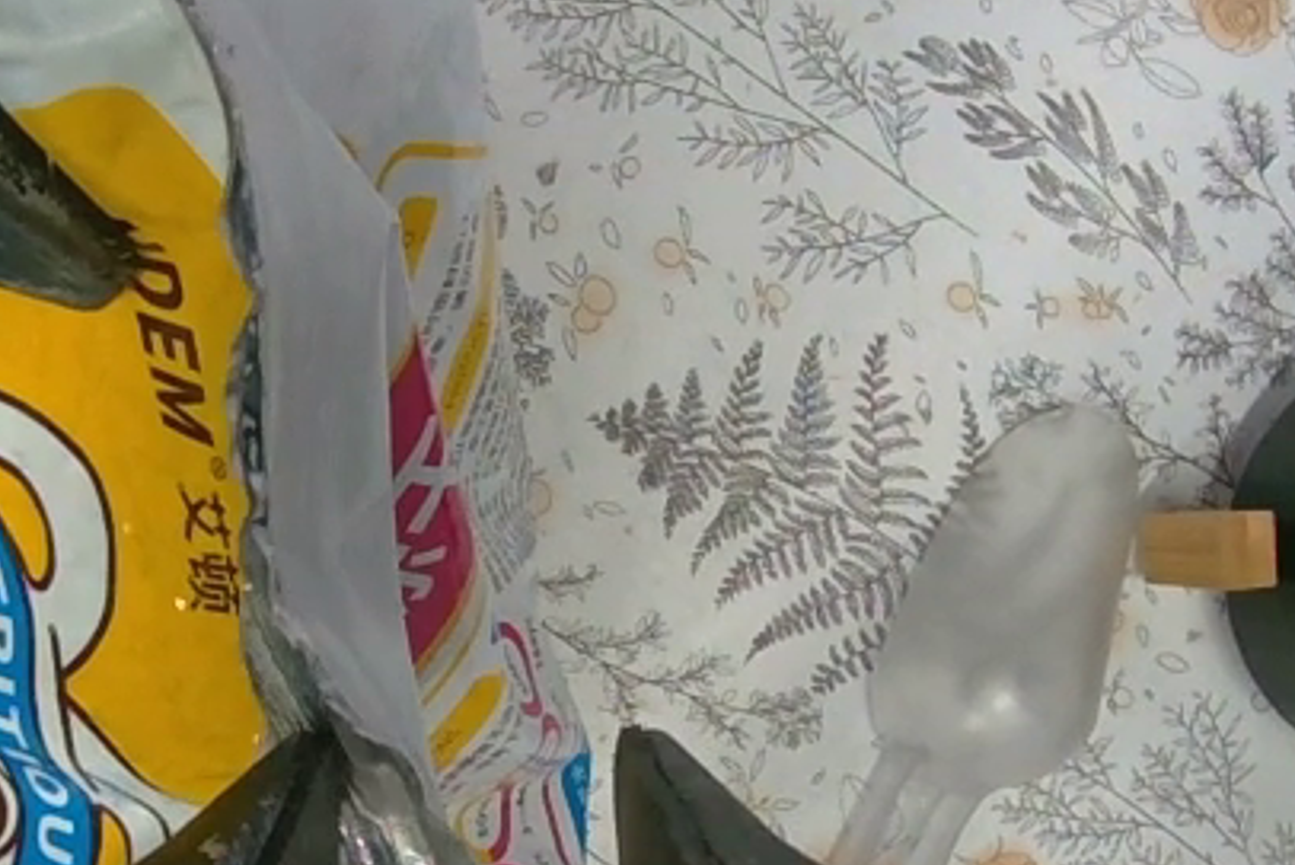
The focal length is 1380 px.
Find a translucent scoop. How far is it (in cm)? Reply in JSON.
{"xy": [990, 671], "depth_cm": 38.5}
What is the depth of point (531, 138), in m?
0.39
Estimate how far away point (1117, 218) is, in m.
0.41
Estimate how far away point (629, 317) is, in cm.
39.5
